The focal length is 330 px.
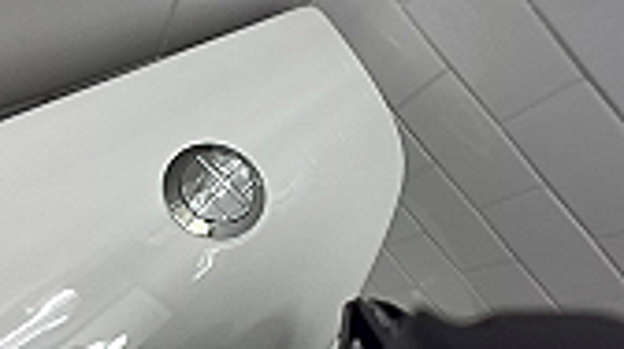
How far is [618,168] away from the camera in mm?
286

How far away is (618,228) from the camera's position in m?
0.308

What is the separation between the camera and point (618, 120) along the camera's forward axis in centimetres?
26.8

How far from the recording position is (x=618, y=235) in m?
0.311

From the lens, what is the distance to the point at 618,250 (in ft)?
1.044
